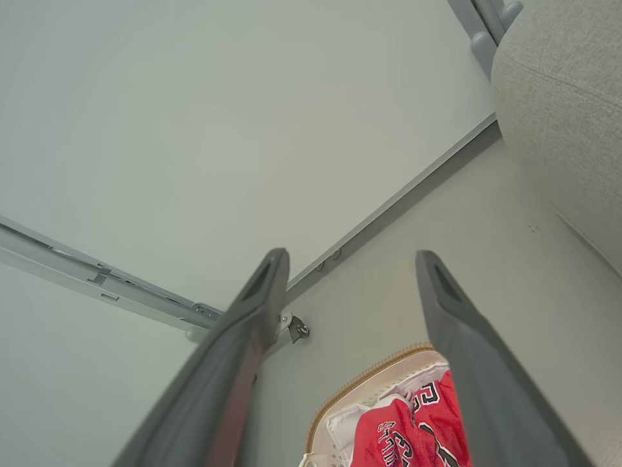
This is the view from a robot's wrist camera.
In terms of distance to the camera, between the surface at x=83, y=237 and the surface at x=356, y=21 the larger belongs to the surface at x=83, y=237.
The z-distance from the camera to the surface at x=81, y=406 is 62.3 cm.
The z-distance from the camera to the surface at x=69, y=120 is 62.5 cm.
